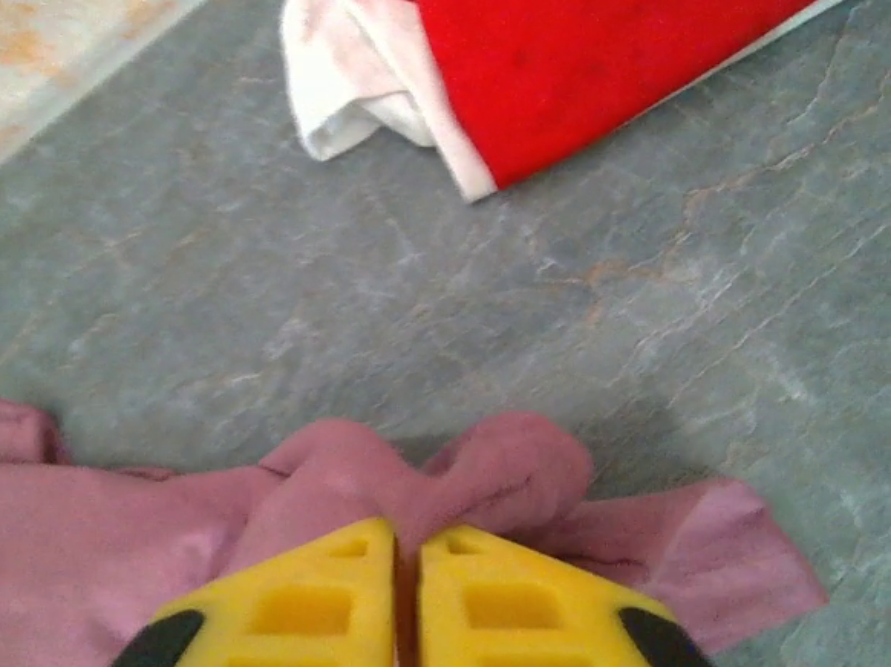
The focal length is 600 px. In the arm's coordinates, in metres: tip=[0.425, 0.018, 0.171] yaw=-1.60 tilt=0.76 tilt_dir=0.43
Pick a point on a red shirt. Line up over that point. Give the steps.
Red shirt: pixel (600, 49)
Going straight down, the gripper lands at: (560, 485)
Offset right in the picture ~ 0.028 m
Offset up in the picture ~ 0.166 m
Picture right, in the arm's axes = (cos(yaw), sin(yaw)) = (cos(-1.60), sin(-1.60)) = (-0.029, -1.000)
Picture up, in the arm's axes = (-sin(yaw), cos(yaw)) = (1.000, -0.029)
Move = offset right * picture right + offset up * picture up = 0.028 * (-0.029, -1.000) + 0.166 * (1.000, -0.029) = (0.165, -0.033) m
Goal = tip + move = (0.425, 0.018) + (0.165, -0.033) = (0.590, -0.015) m
Distance to move = sqrt(0.165**2 + (-0.033)**2) = 0.168 m
Lined up before moving (within 0.02 m)? 0.168 >= 0.02, so no
